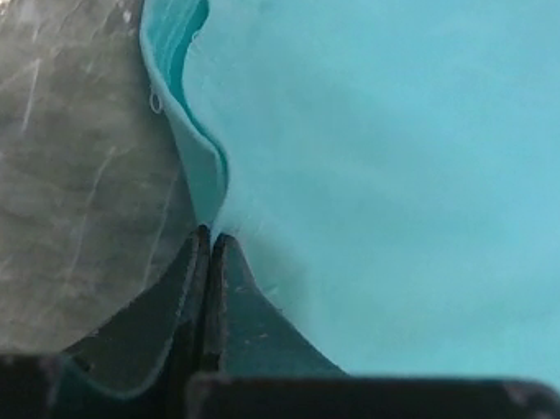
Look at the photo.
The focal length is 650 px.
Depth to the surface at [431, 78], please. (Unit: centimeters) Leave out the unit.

23.0

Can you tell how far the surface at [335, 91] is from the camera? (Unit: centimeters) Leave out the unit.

21.3

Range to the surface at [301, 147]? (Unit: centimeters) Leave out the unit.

21.4

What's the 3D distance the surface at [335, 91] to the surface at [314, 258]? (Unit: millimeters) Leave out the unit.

58

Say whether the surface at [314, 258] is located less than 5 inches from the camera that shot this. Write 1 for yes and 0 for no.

0

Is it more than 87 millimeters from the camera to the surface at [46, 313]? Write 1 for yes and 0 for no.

1

